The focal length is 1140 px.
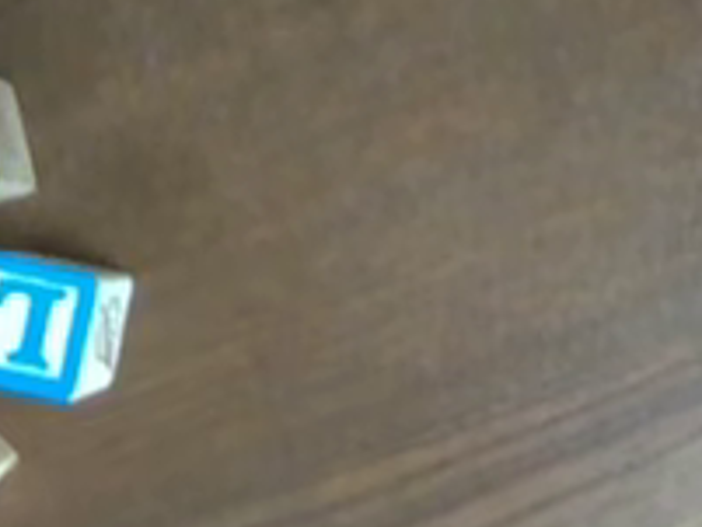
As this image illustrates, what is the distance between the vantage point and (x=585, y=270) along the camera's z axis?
291 mm

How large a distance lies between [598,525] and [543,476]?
0.02 m

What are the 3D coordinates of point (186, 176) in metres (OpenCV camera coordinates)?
(-0.042, -0.023, 0.299)

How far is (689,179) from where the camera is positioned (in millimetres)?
290

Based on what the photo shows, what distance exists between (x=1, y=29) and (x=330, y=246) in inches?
4.10

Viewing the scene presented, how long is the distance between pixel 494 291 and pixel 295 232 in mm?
54

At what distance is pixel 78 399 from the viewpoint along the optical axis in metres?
0.30

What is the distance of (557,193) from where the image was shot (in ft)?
0.96

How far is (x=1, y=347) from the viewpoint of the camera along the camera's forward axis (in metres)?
0.27

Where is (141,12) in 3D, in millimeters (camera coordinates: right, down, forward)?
(-55, -66, 300)

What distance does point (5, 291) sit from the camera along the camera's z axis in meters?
0.27

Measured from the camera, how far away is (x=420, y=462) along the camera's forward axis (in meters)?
0.29

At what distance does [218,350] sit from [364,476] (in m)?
0.05

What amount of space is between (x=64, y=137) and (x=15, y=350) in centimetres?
6.2

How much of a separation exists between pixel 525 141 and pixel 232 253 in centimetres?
8.2

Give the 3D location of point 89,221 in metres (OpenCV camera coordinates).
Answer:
(-0.068, -0.011, 0.300)

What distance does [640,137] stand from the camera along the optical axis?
290 mm

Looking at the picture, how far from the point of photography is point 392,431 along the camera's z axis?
0.29m
